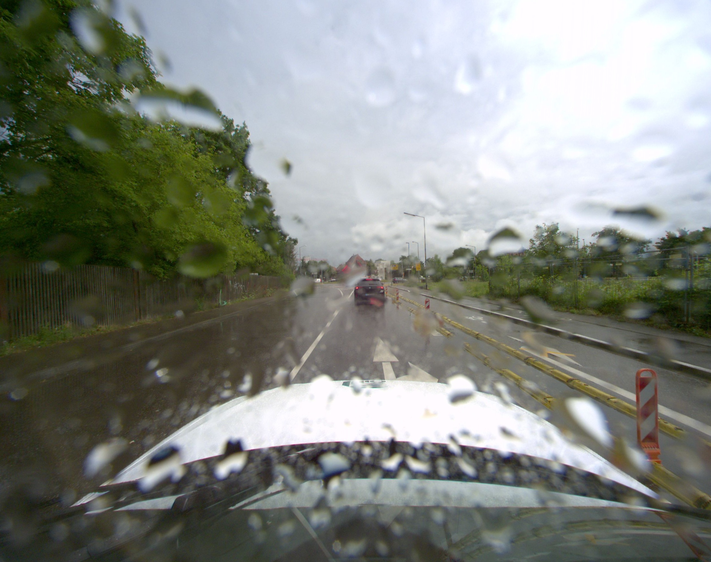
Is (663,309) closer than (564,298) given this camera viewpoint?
Yes

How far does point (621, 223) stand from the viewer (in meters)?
46.7

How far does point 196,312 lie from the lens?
13.1 m

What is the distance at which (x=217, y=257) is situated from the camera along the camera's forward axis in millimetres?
13436

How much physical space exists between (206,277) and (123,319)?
619 cm

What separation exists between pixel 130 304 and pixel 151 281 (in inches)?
52.7

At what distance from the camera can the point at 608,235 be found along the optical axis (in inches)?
1866

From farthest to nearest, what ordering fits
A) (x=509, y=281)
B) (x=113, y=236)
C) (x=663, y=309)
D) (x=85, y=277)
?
(x=509, y=281), (x=113, y=236), (x=85, y=277), (x=663, y=309)

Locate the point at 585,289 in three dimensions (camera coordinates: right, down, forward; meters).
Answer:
(8.32, 0.36, 9.83)

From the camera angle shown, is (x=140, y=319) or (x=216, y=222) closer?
(x=140, y=319)

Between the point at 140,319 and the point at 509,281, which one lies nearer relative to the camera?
the point at 140,319

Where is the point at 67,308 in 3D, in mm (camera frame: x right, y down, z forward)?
(-8257, 796, 7506)

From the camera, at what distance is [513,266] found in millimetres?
15905

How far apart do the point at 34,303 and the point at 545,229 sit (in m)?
27.2

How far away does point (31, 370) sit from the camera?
643 cm

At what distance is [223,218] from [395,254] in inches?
897

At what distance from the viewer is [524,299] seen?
13179 millimetres

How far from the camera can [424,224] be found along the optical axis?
101ft

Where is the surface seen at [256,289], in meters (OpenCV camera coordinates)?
(-9.21, 0.90, 23.56)

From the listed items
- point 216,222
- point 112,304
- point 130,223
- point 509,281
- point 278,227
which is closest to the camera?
point 112,304

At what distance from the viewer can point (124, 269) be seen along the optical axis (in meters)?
9.58

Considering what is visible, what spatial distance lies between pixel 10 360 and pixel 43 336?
1.14 meters

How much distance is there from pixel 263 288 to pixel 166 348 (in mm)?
15243
